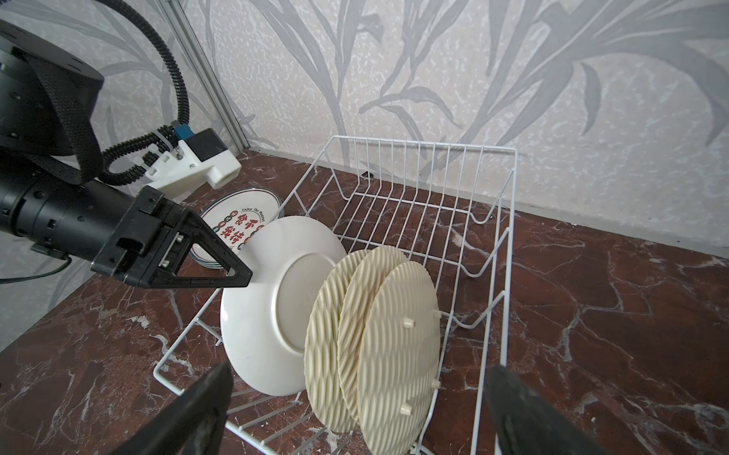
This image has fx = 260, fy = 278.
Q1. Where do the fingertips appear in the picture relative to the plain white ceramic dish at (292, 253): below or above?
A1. The fingertips appear below the plain white ceramic dish at (292, 253) in the picture.

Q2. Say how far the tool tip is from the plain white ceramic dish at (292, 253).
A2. The fingertips are 0.220 m from the plain white ceramic dish at (292, 253).

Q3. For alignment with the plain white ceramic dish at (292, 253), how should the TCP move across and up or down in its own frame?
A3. To center the plain white ceramic dish at (292, 253) on the tool axis, the gripper moves 0.077 m to the left and 0.070 m down.

